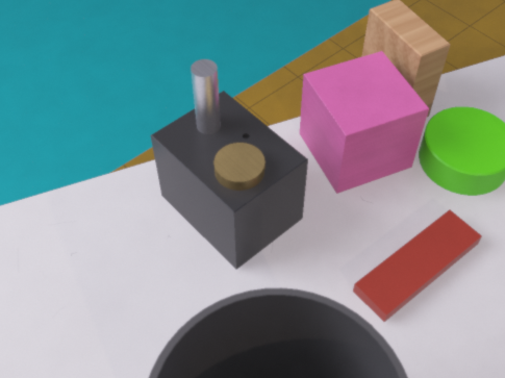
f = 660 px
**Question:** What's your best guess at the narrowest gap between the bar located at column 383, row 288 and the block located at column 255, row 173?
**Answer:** 5.3 cm.

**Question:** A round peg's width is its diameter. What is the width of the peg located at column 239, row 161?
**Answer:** 2.6 cm.

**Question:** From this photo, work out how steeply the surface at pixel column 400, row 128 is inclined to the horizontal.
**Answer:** 90 degrees.

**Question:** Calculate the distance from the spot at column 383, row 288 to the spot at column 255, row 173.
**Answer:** 9.5 cm.

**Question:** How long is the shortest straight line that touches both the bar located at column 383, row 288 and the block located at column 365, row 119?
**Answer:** 4.1 cm.

